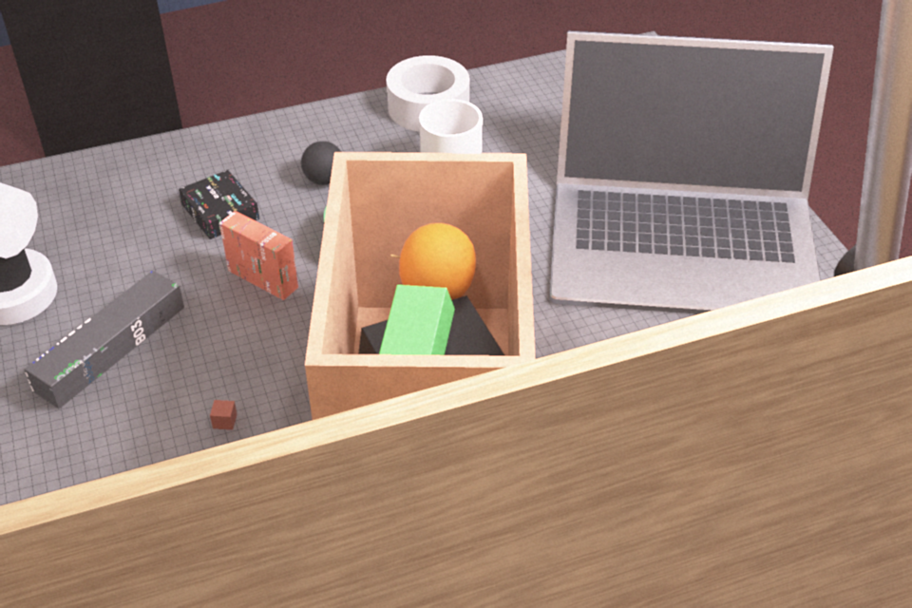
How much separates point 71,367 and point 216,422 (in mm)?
170

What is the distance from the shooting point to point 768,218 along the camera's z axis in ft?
4.870

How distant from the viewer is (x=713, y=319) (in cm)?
78.7

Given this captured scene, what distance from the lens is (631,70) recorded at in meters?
1.465

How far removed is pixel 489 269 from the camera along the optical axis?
134.3cm

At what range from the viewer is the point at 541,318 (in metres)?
1.380

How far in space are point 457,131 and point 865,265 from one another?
581 millimetres

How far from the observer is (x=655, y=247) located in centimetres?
144.7

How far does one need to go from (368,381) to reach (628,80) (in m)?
0.618

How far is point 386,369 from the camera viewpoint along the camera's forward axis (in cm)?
103.5

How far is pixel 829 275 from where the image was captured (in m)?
1.432

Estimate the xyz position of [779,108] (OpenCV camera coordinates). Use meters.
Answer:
(0.399, -0.241, 1.467)

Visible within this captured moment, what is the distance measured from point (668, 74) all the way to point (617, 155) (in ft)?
0.390

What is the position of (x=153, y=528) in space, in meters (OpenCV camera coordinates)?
(-0.181, 0.134, 0.711)

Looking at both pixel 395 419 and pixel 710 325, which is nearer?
pixel 395 419

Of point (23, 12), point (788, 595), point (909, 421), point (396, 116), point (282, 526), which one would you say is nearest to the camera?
point (282, 526)

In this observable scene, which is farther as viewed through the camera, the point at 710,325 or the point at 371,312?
the point at 371,312
